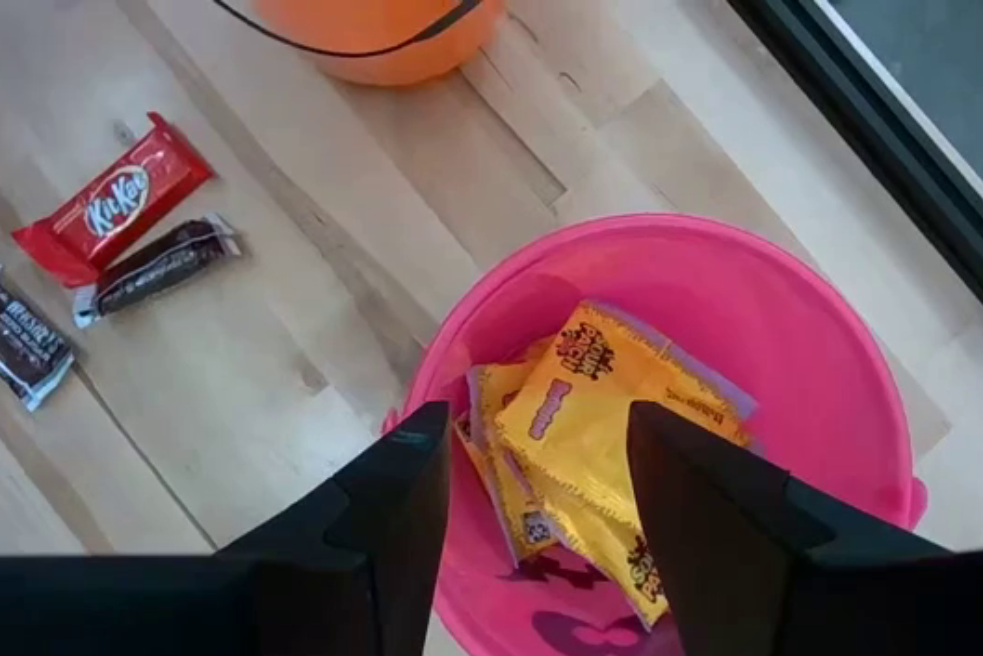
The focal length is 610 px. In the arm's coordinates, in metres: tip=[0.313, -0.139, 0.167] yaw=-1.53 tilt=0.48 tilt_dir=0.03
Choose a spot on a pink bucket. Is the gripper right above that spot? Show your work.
Pink bucket: at (801, 378)
Going straight down, the gripper lands at: (525, 417)
Offset right in the image ≈ 0.092 m
Offset up in the image ≈ 0.013 m
Image right, in the arm's axes = (cos(yaw), sin(yaw)) = (cos(-1.53), sin(-1.53)) = (0.041, -0.999)
Image up, in the arm's axes = (-sin(yaw), cos(yaw)) = (0.999, 0.041)
Move = offset right * image right + offset up * image up = 0.092 * (0.041, -0.999) + 0.013 * (0.999, 0.041) = (0.017, -0.091) m
New position = tip + move = (0.313, -0.139) + (0.017, -0.091) = (0.330, -0.230) m
Length of the move = sqrt(0.017^2 + (-0.091)^2) = 0.093 m
Lined up (within 0.02 m)? 0.093 >= 0.02, so no
